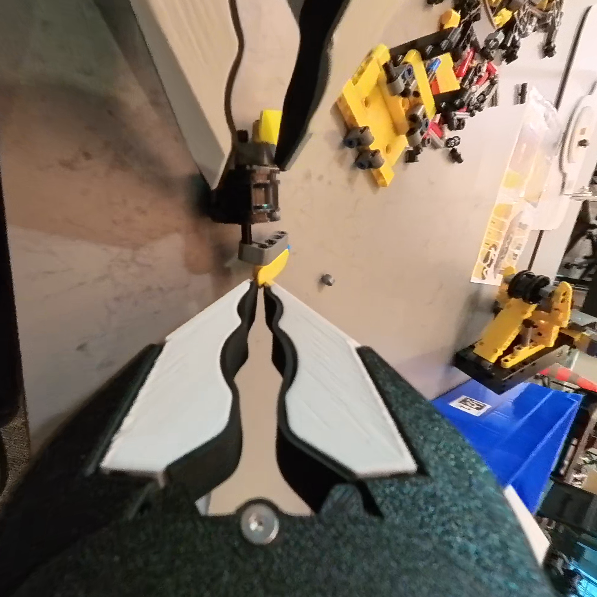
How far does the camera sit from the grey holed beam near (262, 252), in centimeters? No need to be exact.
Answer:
Looks like 14 centimeters.
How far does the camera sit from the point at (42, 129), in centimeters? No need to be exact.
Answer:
Looks like 10 centimeters.
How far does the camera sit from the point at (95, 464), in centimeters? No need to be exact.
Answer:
Looks like 6 centimeters.
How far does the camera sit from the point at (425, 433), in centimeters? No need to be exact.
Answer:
Looks like 7 centimeters.
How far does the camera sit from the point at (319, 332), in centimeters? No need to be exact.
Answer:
Looks like 10 centimeters.
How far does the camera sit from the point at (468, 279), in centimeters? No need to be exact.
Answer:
Looks like 37 centimeters.
